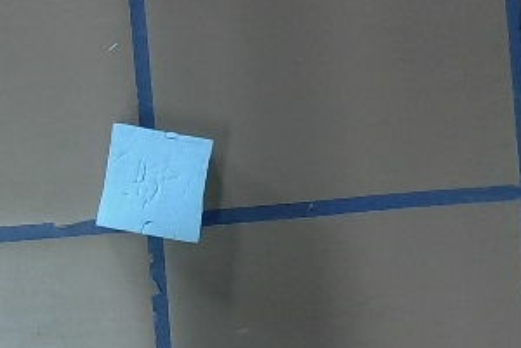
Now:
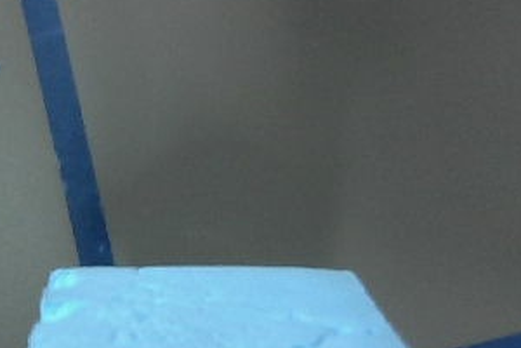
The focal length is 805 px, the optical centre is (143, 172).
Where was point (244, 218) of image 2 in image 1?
[218, 128]
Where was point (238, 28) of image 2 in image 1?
[225, 41]
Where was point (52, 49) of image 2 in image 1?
[141, 40]
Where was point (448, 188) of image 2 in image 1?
[315, 126]
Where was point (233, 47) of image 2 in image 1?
[222, 50]
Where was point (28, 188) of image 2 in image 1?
[122, 101]
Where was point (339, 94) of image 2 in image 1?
[268, 77]
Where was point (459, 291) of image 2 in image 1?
[315, 176]
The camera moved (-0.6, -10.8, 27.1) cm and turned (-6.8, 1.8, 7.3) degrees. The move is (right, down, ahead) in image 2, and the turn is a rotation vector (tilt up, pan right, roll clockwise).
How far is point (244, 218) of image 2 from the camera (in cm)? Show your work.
In image 1: (218, 128)
Lens distortion: small
Without the rotation = (218, 128) rotated by (6.8, -1.8, -7.3) degrees = (181, 24)
Shift in y = 24 - 218 = -194 px
Pixels from centre = 24 - 172 = -148 px
Depth = (focal length × move down - pixels from centre × move ahead) / shift = (805 × (-10.8) - (-148) × 27.1) / (-194) = (-8694 - (-4010.8)) / (-194) = -4683.2 / (-194) = 24.1 cm
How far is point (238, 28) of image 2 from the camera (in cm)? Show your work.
In image 1: (225, 41)
Lens distortion: small
Without the rotation = (225, 41) rotated by (6.8, -1.8, -7.3) degrees = (178, -67)
Shift in y = -67 - 28 = -95 px
Pixels from centre = -67 - 172 = -239 px
Depth = (focal length × move down - pixels from centre × move ahead) / shift = (805 × (-10.8) - (-239) × 27.1) / (-95) = (-8694 - (-6476.9)) / (-95) = -2217.1 / (-95) = 23.3 cm
